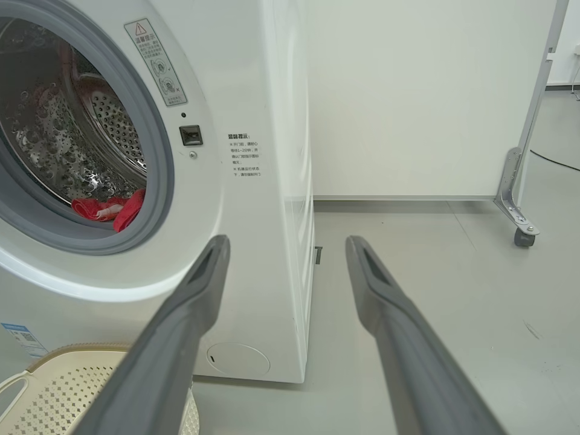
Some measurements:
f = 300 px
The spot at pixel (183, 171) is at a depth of 33.8 centimetres.
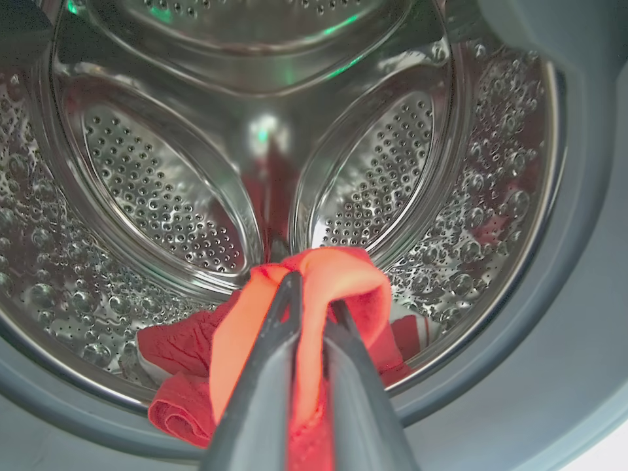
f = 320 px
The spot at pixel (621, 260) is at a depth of 10.9 centimetres.
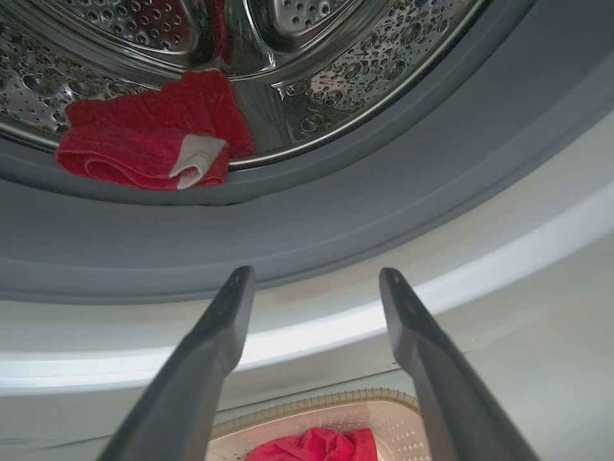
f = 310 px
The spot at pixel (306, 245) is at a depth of 13.1 centimetres.
